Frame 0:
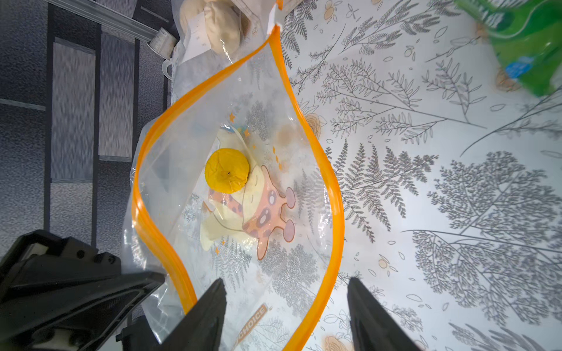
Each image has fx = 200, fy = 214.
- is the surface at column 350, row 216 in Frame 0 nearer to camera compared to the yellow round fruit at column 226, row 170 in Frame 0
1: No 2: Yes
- 2: Yes
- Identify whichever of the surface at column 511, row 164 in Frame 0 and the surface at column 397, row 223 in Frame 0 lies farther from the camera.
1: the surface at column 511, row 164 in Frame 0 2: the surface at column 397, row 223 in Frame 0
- 2: the surface at column 397, row 223 in Frame 0
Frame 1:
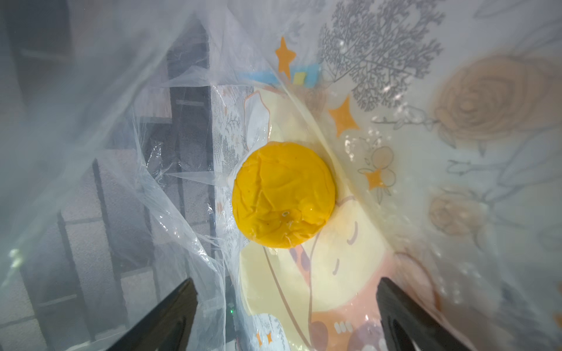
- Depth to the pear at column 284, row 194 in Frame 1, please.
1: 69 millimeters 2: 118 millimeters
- 2: 118 millimeters
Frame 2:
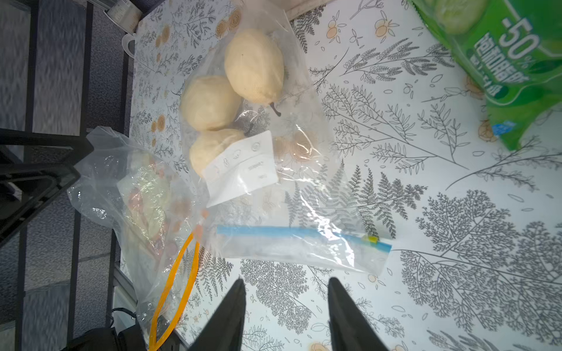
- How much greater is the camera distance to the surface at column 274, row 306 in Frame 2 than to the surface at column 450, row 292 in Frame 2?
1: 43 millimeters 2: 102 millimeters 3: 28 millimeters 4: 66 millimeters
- 2: 102 millimeters
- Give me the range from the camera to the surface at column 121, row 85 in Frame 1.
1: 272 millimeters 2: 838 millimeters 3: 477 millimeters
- 3: 477 millimeters
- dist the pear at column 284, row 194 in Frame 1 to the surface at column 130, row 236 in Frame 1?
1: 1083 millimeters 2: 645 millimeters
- 2: 645 millimeters
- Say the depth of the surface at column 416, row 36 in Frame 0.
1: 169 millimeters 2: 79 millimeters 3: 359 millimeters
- 1: 169 millimeters
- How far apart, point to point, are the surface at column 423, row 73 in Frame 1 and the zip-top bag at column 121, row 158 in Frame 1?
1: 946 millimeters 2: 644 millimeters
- 2: 644 millimeters
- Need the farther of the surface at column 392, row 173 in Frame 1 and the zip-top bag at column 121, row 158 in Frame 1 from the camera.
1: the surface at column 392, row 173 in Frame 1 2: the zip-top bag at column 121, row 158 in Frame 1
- 2: the zip-top bag at column 121, row 158 in Frame 1
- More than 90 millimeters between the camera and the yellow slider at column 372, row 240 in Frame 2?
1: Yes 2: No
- 1: Yes
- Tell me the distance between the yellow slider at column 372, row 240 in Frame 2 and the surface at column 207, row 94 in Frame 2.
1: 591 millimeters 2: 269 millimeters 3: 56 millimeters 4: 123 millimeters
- 2: 269 millimeters
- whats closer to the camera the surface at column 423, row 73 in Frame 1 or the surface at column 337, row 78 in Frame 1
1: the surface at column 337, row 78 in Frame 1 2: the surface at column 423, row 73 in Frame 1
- 2: the surface at column 423, row 73 in Frame 1
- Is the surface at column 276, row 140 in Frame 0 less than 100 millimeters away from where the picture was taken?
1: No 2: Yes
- 1: No
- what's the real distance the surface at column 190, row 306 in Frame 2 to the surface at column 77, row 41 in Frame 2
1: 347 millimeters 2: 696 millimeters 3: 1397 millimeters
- 2: 696 millimeters
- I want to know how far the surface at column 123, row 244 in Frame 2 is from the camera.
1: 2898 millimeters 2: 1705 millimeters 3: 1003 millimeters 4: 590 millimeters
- 4: 590 millimeters
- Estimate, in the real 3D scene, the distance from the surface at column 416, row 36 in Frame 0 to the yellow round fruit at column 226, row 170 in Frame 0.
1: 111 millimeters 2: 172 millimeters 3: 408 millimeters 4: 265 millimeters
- 4: 265 millimeters
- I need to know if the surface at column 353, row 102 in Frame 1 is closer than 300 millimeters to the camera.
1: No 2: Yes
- 2: Yes
